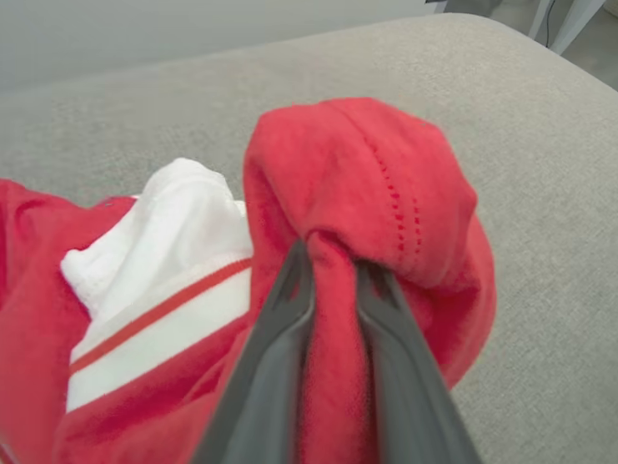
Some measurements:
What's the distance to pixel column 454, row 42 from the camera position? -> 48.6 centimeters
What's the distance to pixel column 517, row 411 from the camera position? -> 20.7 centimeters
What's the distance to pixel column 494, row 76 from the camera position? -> 43.7 centimeters
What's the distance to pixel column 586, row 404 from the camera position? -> 21.9 centimeters
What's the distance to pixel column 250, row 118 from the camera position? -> 30.4 centimeters
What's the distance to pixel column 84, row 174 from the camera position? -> 24.1 centimeters
